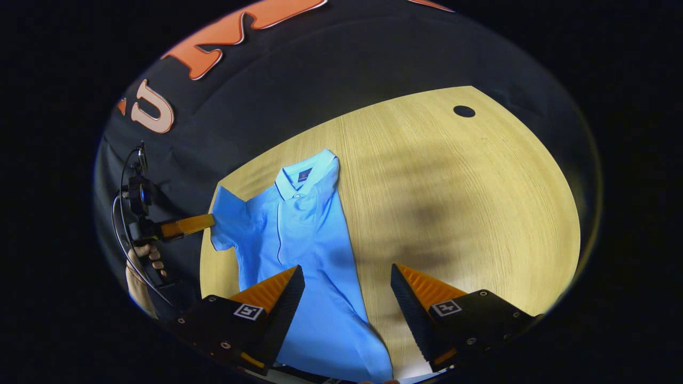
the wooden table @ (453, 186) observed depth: 22.9 centimeters
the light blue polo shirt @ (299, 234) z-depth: 30.1 centimeters
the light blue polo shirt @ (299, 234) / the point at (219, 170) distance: 59.4 centimeters
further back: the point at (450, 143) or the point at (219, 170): the point at (219, 170)
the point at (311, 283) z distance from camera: 24.8 centimeters
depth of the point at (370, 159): 33.1 centimeters
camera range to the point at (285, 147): 52.1 centimeters
